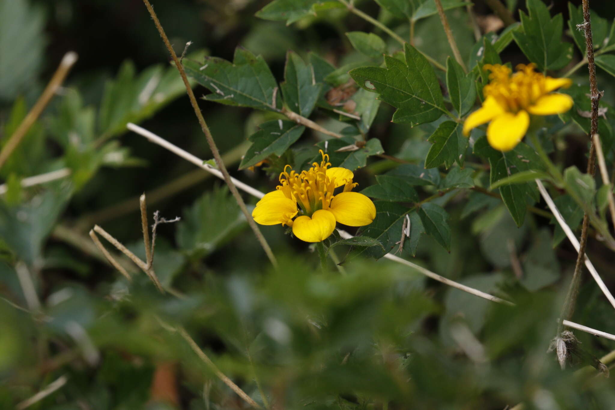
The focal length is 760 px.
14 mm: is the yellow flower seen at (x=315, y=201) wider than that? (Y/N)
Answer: Y
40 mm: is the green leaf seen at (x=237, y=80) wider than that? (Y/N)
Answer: N
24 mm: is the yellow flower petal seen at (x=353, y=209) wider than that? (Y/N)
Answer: N
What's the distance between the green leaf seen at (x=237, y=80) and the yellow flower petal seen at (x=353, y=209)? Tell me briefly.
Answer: Around 72 mm, point to point.
